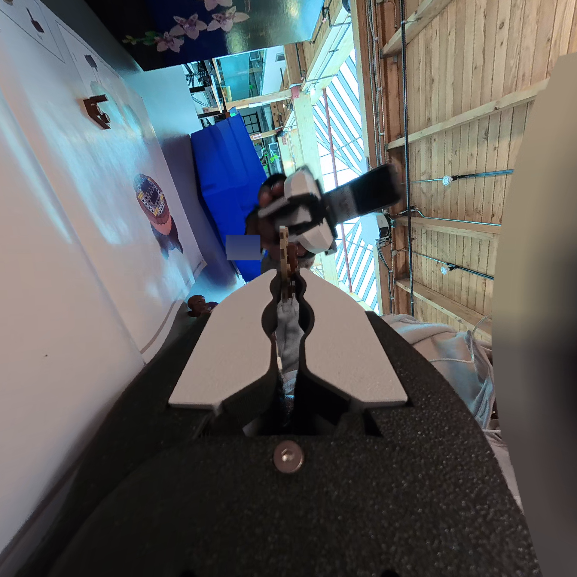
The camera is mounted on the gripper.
Comparing the spot at pixel [381, 135] with the spot at pixel [518, 70], the nearer to the camera is the spot at pixel [518, 70].
Of the spot at pixel [40, 407] and the spot at pixel [85, 46], the one nearer the lens is the spot at pixel [40, 407].
The depth of the spot at pixel [304, 294] is 11 cm.
The camera sees the spot at pixel [388, 528] at a depth of 4 cm.
The camera's distance to the spot at pixel [368, 149] comes out to 407 cm.
The direct distance between the spot at pixel [40, 407] and the spot at pixel [518, 70] works out to 374 cm.
A straight line from the spot at pixel [381, 135] to the spot at pixel [368, 149] would be 26 cm long.
